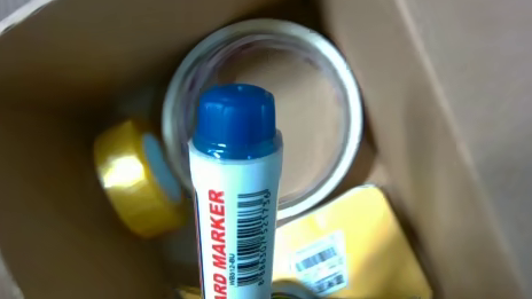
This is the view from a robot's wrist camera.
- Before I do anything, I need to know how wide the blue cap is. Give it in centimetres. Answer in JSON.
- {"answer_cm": 1.2}
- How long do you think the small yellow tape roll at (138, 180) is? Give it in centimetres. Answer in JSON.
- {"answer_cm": 5.1}
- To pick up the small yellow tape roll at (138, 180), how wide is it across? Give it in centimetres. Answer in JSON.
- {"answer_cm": 3.0}
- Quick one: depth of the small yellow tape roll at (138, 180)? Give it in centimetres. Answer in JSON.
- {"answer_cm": 16.1}
